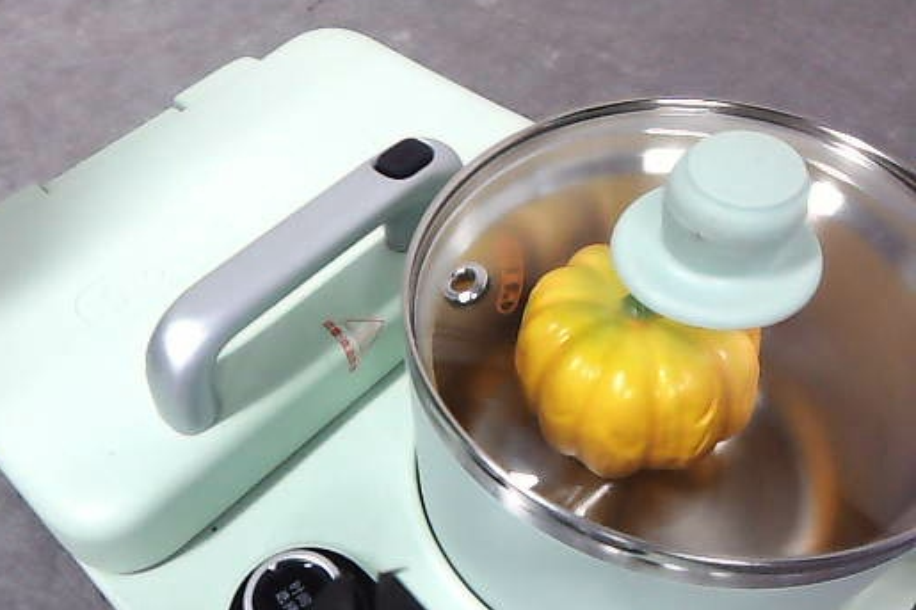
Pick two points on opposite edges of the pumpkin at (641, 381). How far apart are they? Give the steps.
Real size ≈ 7.9 cm
Endpoints: (523, 317), (736, 433)
Size in pixels = sqrt((736 - 523)^2 + (433 - 317)^2) = 243 px
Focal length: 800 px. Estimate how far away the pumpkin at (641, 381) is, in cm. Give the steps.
Depth = focal length * real size / size in pixels = 800 * 7.9 / 243 = 26.0 cm
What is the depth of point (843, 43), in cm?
49.8
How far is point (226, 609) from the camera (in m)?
0.27
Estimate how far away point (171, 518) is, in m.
0.27
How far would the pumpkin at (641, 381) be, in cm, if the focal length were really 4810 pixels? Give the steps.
Depth = focal length * real size / size in pixels = 4810 * 7.9 / 243 = 156.4 cm
